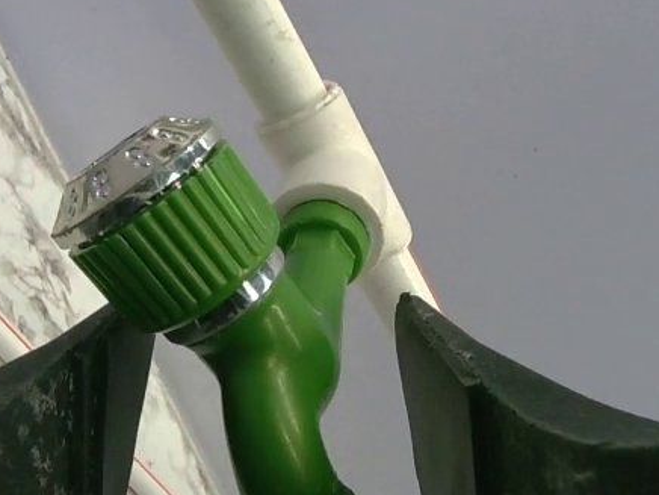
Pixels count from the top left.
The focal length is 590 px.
distance from camera to the green faucet near (177, 245) (centimeters)?
10.0 centimeters

At what distance from the camera does point (337, 268) appear (centimeters)?
16.0 centimeters

Where along the depth axis is point (579, 345), counting from the camera (centimeters)?
61.2 centimeters

Find the depth of point (585, 367). Answer in centimeters.
61.5 centimeters

